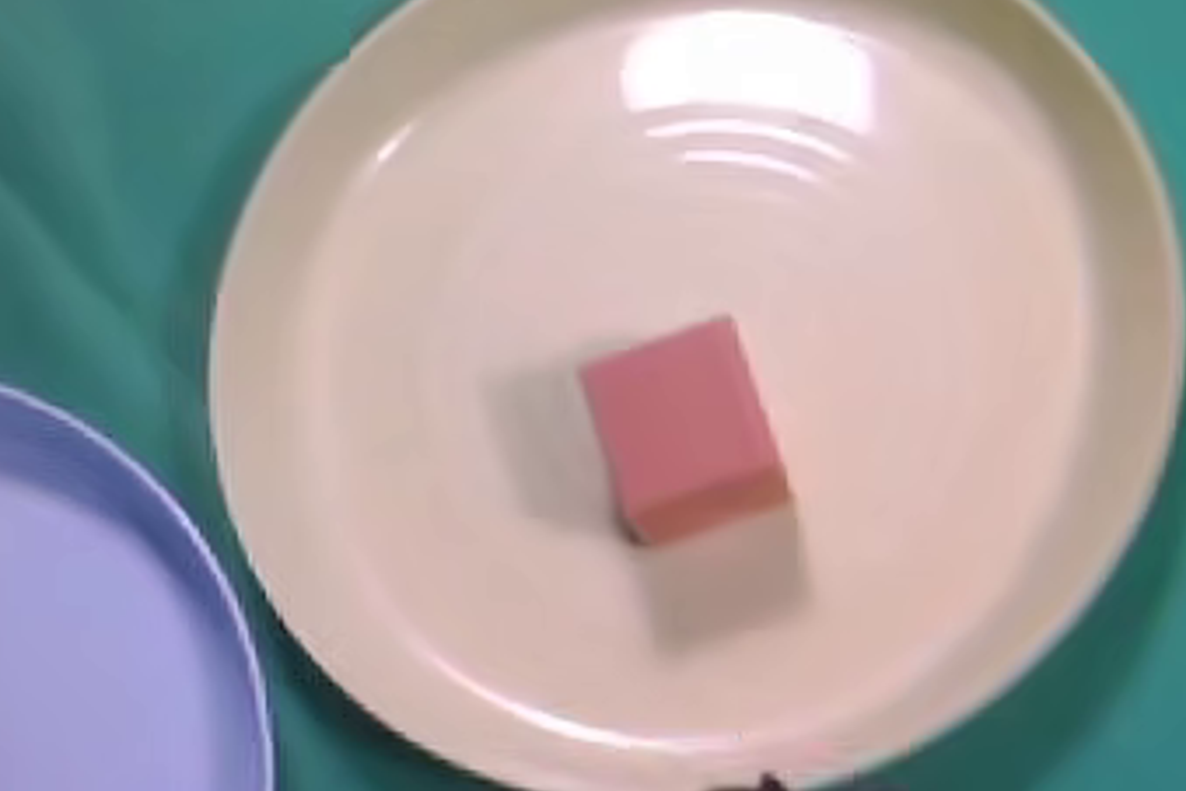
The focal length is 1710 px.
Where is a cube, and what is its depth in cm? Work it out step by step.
Location: (676, 407)
Endpoints: (651, 340), (713, 526)
Size in the image = sqrt((713 - 651)**2 + (526 - 340)**2) = 196 px
True size ~ 3.9 cm
Depth = focal length * true size / size in the image = 1710 * 3.9 / 196 = 34.0 cm
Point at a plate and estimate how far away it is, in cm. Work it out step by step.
Location: (785, 120)
Endpoints: (215, 351), (1184, 351)
Size in the image = 1184 - 215 = 969 px
True size ~ 19.9 cm
Depth = focal length * true size / size in the image = 1710 * 19.9 / 969 = 35.1 cm
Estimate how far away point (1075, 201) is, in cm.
36.8
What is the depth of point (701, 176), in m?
0.381
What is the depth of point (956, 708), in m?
0.326
